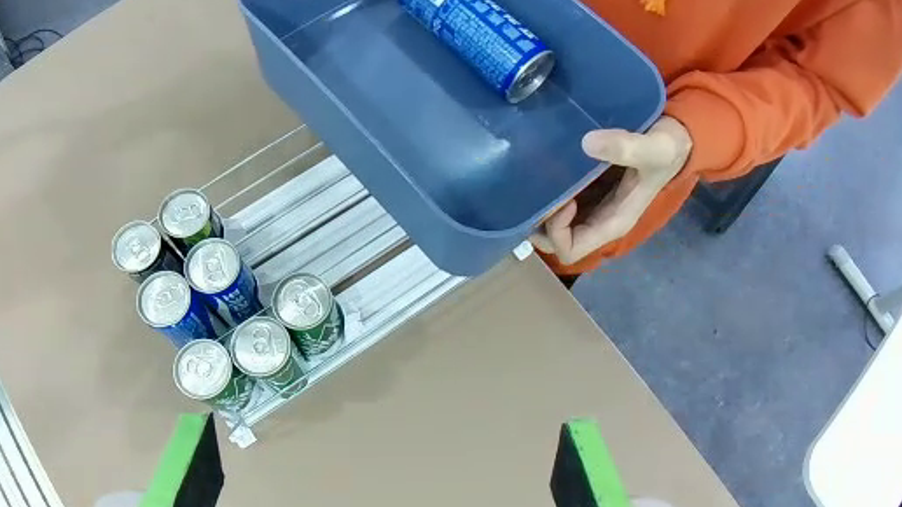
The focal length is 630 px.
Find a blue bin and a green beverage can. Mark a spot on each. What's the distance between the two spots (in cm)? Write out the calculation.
Blue bin: pixel (469, 170), depth ≈ 47.2 cm
Green beverage can: pixel (305, 306), depth ≈ 53.1 cm
Gap in the image plane ≈ 17.0 cm
Depth gap = 53.1 − 47.2 = 5.9 cm
Total distance = √(gap in the image plane² + depth gap²) = √(17.0² + 5.9²) = 18.0 cm
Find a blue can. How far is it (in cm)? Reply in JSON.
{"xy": [514, 62], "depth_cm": 43.6}
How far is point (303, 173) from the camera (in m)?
0.73
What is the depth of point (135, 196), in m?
0.73
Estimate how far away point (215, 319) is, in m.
0.58
